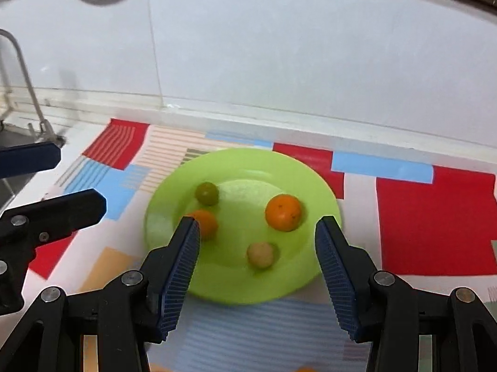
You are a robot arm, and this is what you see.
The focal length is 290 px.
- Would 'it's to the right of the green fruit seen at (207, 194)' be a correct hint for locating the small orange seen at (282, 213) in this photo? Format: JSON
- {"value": "yes"}
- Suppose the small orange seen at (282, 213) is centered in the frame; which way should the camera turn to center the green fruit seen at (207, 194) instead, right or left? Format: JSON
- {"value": "left"}
